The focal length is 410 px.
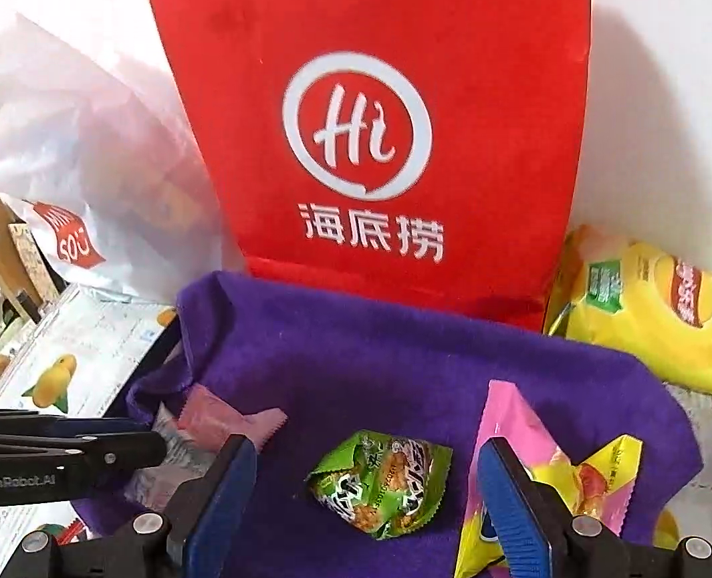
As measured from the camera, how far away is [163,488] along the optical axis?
20.0 centimetres

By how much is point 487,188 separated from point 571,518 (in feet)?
0.524

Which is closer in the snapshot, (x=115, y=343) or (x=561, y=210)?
(x=561, y=210)

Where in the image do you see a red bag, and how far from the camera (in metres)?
(372, 83), 0.180 metres

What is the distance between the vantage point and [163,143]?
29.5 centimetres

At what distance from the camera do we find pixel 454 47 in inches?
5.96

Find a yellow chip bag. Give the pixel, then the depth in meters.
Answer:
(660, 317), 0.223 meters

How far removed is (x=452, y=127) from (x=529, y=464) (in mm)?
154

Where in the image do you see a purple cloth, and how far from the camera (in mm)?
[359,363], 279 mm

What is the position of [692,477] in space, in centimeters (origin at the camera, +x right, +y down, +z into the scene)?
(19.9, 10.4, 16.2)

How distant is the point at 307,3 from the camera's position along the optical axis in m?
0.159

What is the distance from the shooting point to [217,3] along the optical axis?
0.170 meters

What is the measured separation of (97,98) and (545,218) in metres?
0.316

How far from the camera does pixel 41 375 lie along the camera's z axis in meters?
0.324

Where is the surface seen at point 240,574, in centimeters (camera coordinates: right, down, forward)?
(-6.6, 15.5, 18.1)

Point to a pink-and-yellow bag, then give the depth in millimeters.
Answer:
[593,477], 143 millimeters

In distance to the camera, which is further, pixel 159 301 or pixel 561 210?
pixel 159 301

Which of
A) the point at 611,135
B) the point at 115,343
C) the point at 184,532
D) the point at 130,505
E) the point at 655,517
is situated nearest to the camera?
the point at 184,532

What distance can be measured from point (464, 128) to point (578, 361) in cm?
15.4

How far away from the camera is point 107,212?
0.271 meters

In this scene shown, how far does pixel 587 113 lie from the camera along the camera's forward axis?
0.822 feet
